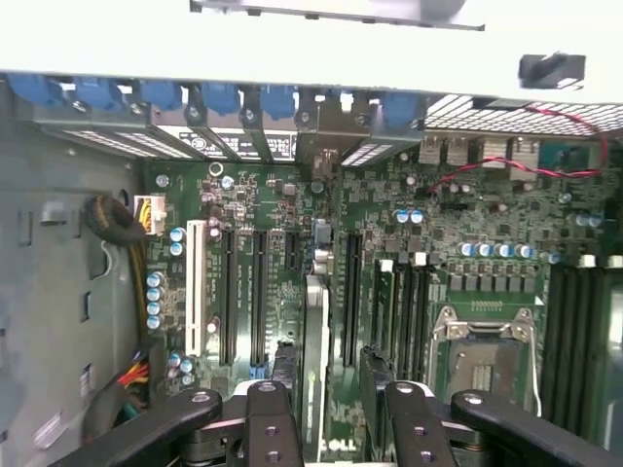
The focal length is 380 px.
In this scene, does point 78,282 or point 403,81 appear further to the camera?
point 78,282

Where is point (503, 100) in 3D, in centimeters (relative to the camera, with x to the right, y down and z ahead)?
(5.9, -4.2, 11.6)

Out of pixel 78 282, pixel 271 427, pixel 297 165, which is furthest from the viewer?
pixel 297 165

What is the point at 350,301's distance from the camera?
10.01 inches

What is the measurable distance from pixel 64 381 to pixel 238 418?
13.0 cm

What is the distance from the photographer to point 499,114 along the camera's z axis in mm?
181

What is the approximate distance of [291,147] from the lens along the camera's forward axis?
0.609ft

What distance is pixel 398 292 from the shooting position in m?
0.258

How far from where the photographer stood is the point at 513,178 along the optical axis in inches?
9.02

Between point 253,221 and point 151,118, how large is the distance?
0.390 ft

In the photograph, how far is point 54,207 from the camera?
0.539ft

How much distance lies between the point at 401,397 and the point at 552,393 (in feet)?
0.775

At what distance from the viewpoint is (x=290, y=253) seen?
0.250 meters

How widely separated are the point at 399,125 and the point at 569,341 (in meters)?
0.226

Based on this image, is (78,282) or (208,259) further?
(208,259)

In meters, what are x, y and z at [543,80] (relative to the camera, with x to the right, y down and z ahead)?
(0.064, -0.044, 0.105)

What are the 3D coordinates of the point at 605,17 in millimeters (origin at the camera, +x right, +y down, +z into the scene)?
(216, -161, 278)

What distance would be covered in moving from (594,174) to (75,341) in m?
0.333

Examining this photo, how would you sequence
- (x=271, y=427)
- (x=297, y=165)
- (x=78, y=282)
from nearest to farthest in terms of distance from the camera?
1. (x=271, y=427)
2. (x=78, y=282)
3. (x=297, y=165)

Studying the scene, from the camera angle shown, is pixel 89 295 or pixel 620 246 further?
pixel 620 246

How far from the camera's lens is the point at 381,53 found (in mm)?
101

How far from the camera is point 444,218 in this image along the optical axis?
25.8 centimetres
